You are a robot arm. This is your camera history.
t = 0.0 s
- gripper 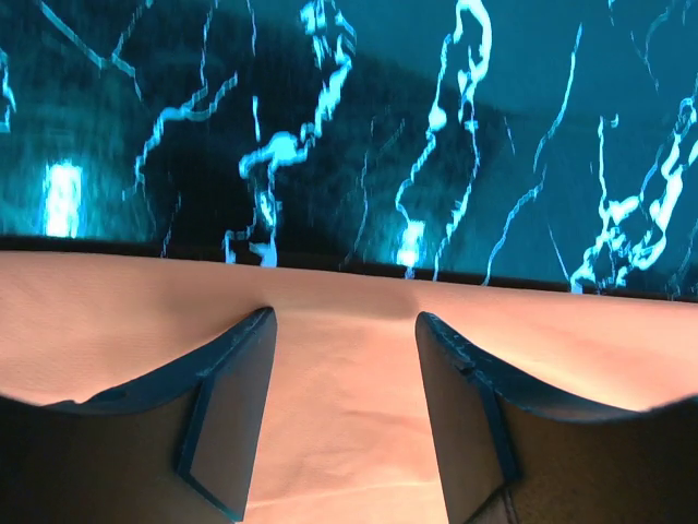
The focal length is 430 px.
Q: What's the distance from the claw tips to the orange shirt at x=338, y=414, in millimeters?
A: 51 mm
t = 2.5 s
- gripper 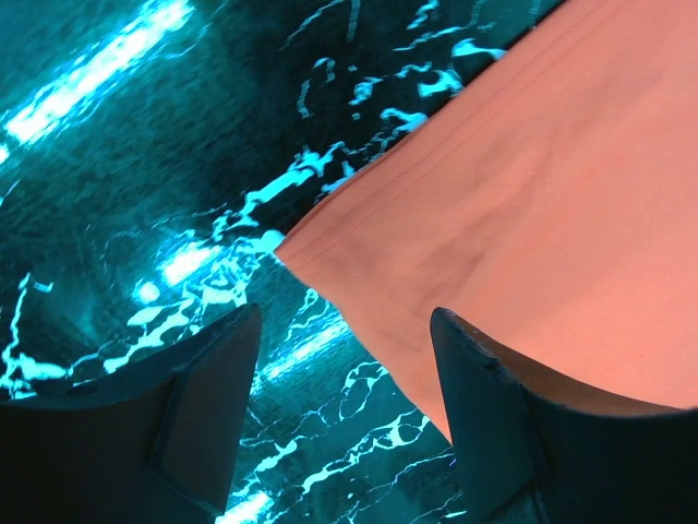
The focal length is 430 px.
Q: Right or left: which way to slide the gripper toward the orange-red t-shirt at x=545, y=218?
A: right
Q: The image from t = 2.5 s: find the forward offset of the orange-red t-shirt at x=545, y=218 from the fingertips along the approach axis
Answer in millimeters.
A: 74 mm
